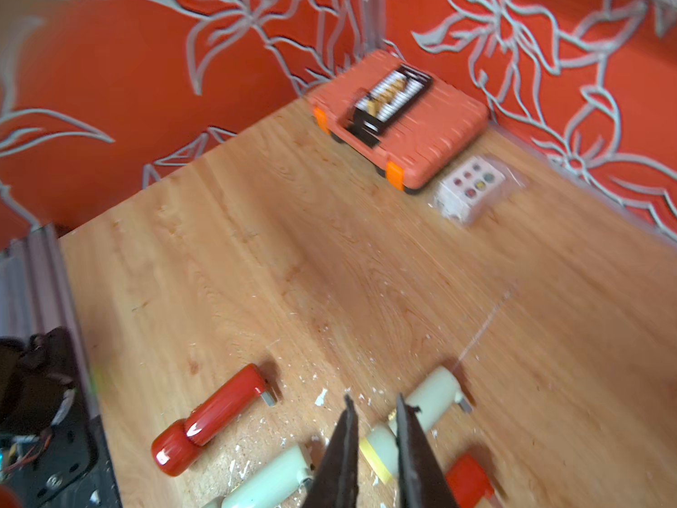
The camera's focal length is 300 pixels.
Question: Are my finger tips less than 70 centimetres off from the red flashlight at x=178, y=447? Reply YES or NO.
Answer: YES

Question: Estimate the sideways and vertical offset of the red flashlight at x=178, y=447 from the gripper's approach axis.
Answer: 21.1 centimetres left, then 23.0 centimetres down

